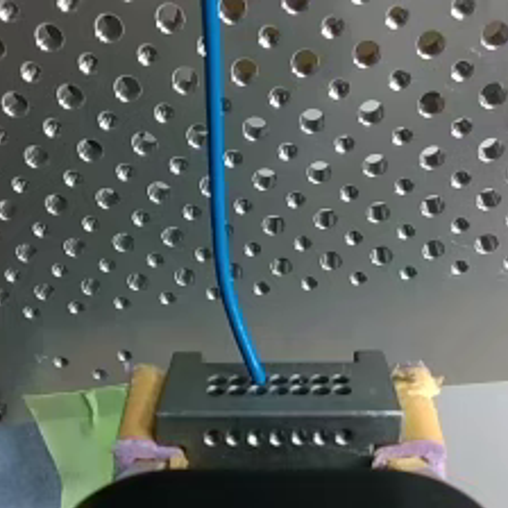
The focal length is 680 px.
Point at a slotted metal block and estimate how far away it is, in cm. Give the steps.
Location: (311, 420)
Endpoints: (157, 412), (400, 409)
Apparent size = √((400 − 157)² + (412 − 409)²) = 243 px
Actual size ≈ 3.7 cm
Depth = focal length × actual size / apparent size = 680 × 3.7 / 243 = 10.4 cm
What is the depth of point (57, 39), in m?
0.22
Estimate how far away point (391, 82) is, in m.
0.23
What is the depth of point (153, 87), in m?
0.23
